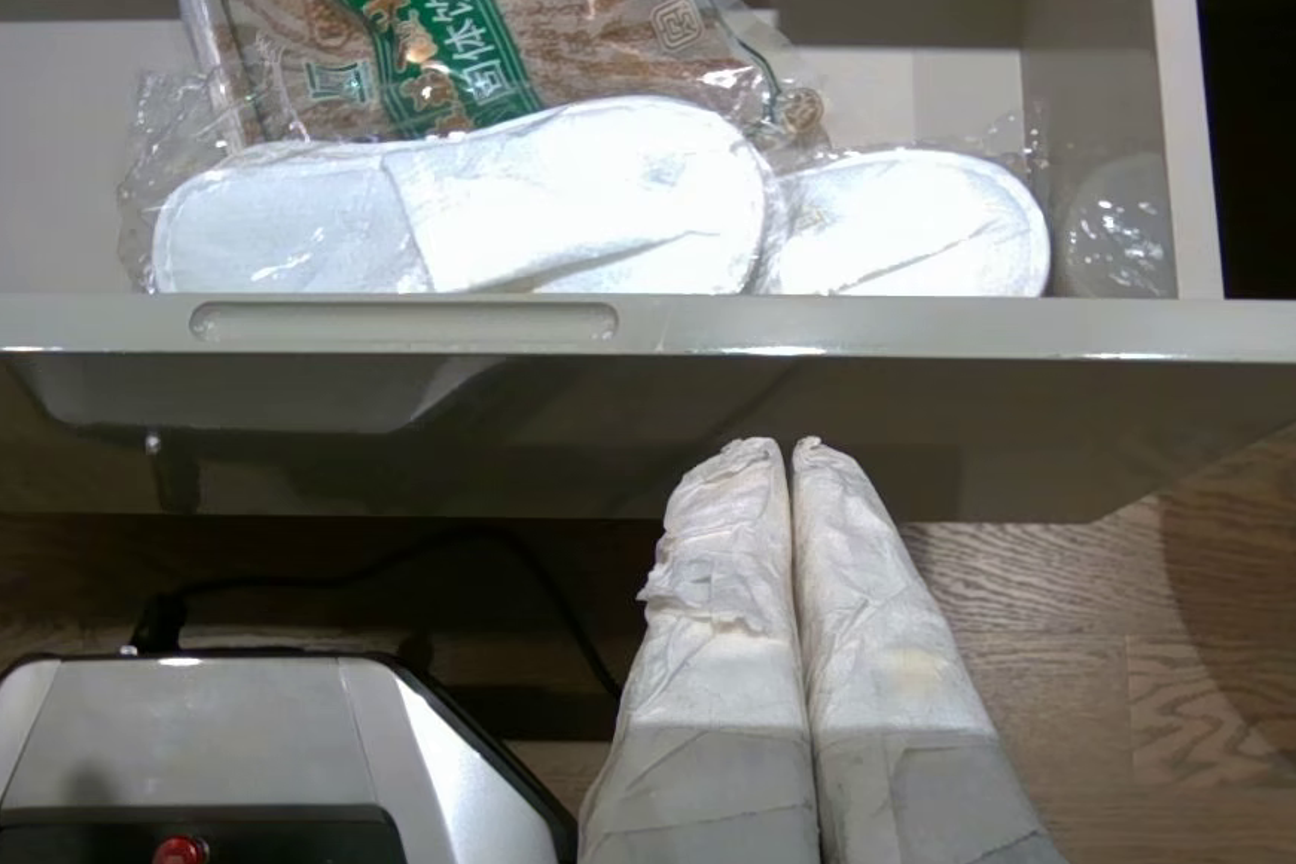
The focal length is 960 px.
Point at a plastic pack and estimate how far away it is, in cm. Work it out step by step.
Position in the image: (342, 63)
Endpoints: (202, 66), (800, 70)
Apparent size = √((800 - 202)² + (70 - 66)²) = 598 px
Real size ≈ 29.7 cm
Distance from the camera = focal length × real size / apparent size = 960 × 29.7 / 598 = 47.7 cm
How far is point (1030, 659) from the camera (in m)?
0.809
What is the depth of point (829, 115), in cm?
50.3
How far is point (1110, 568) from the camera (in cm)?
82.5
